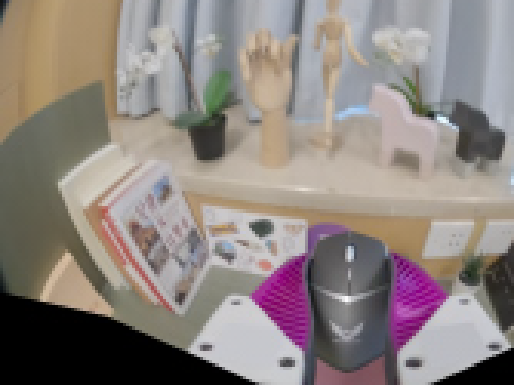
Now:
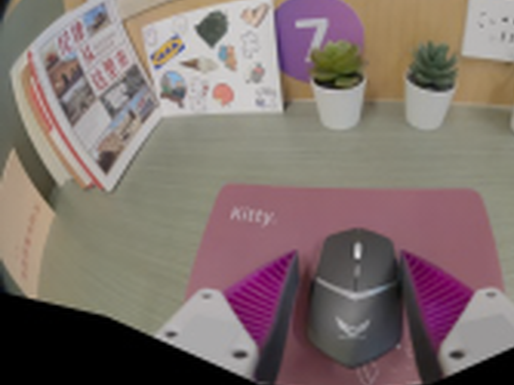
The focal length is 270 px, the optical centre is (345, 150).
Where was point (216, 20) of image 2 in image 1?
[266, 224]
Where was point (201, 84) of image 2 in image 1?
[248, 256]
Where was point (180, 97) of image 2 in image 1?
[230, 258]
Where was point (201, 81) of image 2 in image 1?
[249, 254]
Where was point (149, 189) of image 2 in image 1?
hidden
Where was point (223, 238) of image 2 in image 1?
hidden
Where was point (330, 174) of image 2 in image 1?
hidden
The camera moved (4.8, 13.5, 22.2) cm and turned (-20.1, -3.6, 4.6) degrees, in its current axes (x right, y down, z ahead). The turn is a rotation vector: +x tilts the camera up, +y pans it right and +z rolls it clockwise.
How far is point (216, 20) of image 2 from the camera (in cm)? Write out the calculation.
In image 1: (266, 224)
Lens distortion: too large to triangulate
Estimated depth ~ 27.6 cm
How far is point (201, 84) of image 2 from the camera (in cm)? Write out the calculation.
In image 1: (248, 256)
Lens distortion: too large to triangulate
Estimated depth ~ 32.8 cm
